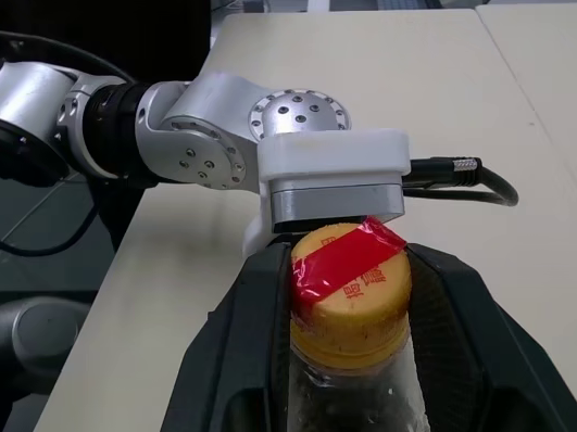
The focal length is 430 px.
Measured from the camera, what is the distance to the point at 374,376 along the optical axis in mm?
107

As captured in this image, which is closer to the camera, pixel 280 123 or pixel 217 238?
pixel 280 123

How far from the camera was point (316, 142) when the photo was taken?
0.14 metres

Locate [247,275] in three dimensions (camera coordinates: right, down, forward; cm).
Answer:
(-0.7, 1.1, 7.9)

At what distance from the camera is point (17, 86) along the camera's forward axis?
26.0 cm

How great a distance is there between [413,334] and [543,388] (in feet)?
0.10

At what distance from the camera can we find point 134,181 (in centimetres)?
28.4

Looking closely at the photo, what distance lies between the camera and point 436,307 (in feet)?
0.25

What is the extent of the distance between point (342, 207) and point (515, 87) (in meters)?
0.43

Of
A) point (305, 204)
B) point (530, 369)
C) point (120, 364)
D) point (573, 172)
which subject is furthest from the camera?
point (573, 172)

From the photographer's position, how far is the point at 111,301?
325 millimetres

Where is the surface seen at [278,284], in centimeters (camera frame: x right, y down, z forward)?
(-0.2, 1.2, 7.5)

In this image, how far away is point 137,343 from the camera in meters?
0.30

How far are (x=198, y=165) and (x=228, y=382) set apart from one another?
0.20m

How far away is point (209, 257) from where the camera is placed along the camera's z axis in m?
0.34

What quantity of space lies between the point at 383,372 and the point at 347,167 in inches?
2.40

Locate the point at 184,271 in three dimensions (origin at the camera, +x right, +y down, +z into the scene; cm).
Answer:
(-7.8, 4.2, 32.9)

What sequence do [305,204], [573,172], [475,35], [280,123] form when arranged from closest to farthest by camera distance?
[305,204], [280,123], [573,172], [475,35]

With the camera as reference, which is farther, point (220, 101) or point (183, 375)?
point (220, 101)

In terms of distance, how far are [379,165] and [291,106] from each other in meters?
0.11

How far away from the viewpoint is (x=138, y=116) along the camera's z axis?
0.799 ft

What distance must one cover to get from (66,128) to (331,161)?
0.20 m
